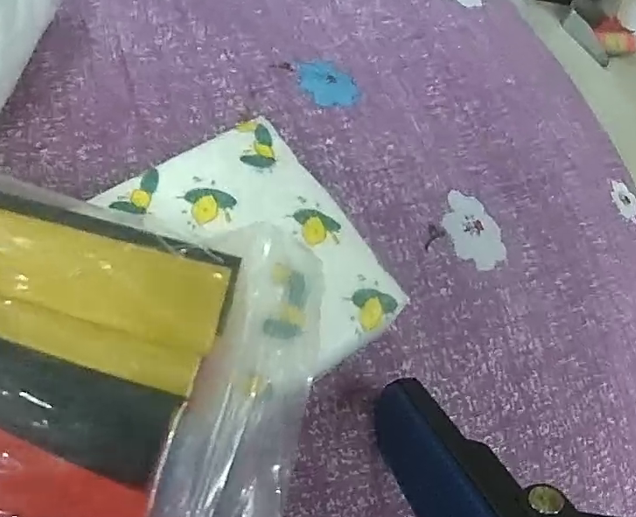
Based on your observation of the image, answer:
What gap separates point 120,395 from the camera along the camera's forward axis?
0.221 ft

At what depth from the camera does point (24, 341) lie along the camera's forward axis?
2.57 inches

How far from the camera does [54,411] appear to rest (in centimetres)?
6.3

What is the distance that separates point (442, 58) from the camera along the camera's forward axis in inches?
6.87

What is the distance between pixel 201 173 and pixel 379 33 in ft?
0.33

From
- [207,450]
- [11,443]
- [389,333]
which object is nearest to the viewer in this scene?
[11,443]

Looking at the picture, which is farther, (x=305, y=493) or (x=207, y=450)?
(x=305, y=493)

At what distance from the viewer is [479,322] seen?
0.13 meters

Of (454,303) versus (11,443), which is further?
(454,303)

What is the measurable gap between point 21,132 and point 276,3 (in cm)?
9.5

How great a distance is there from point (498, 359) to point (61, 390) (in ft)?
0.34

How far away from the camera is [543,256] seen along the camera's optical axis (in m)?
0.15

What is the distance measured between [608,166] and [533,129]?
36 millimetres

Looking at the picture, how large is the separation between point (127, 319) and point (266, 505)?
5.2 cm

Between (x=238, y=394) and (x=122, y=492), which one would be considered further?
(x=238, y=394)

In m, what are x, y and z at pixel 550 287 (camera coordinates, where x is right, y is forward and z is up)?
(0.068, 0.146, -0.009)

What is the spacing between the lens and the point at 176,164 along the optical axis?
0.343 ft

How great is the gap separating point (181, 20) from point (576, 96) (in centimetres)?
15.2

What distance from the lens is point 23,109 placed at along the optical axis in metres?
0.13

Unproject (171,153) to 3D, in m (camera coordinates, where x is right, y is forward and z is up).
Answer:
(-0.036, 0.131, 0.027)

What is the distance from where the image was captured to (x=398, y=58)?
168 millimetres

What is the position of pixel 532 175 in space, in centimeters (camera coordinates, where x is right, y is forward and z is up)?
(7.0, 16.2, 2.4)

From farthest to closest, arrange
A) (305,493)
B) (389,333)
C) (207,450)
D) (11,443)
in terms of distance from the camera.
(389,333), (305,493), (207,450), (11,443)
